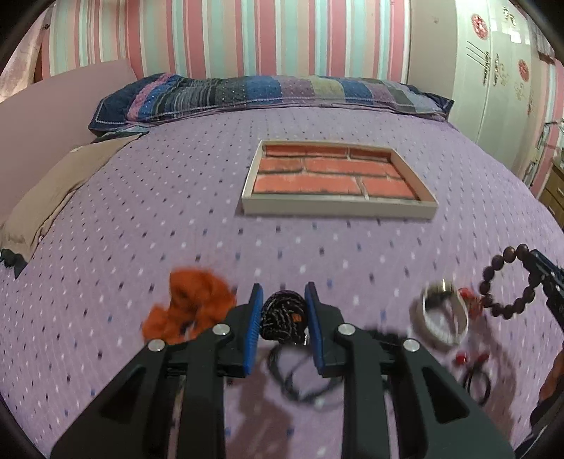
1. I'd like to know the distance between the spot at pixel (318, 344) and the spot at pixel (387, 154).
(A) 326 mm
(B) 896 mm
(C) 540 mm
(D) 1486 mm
C
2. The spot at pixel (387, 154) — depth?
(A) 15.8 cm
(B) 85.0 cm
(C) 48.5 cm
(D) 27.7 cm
C
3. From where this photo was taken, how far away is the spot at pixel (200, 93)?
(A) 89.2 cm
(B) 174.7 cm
A
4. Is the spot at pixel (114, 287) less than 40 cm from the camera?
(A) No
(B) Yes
B
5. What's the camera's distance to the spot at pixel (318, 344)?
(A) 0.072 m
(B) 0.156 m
A
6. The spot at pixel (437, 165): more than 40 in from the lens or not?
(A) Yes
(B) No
B
